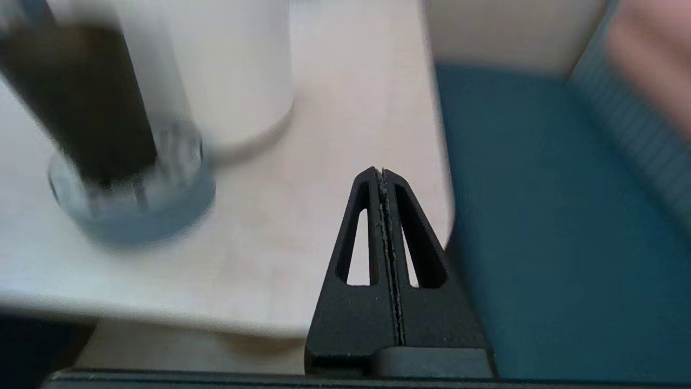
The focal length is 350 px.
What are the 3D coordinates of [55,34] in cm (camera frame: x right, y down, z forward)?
(-16.6, -9.3, 19.8)

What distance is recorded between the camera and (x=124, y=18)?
25.9 centimetres

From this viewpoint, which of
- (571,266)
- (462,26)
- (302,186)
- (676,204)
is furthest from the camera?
(462,26)

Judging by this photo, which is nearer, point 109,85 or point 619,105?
point 109,85

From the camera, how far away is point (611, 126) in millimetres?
1009

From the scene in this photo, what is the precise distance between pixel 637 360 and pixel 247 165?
2.186 feet

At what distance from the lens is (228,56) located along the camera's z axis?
0.304m

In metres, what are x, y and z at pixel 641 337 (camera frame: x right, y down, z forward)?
(0.496, 0.236, 0.568)

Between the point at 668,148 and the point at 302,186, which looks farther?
the point at 668,148

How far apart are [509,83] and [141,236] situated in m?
1.177

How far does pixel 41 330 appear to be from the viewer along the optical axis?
0.884 metres

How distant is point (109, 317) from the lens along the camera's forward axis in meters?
0.264

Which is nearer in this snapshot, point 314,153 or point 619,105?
point 314,153

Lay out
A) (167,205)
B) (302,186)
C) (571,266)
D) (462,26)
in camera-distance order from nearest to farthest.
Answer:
(167,205) → (302,186) → (571,266) → (462,26)

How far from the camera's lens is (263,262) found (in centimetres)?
28.8

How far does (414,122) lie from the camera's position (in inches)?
17.11

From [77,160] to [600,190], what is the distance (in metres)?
0.967

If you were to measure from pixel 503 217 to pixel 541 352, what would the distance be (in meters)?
0.280

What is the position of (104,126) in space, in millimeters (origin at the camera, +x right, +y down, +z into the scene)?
(-165, -48, 237)

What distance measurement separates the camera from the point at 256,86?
34.0 cm

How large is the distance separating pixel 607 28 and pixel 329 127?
1.162 m

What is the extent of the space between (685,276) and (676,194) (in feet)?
0.850

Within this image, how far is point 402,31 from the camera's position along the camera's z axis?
0.641 m
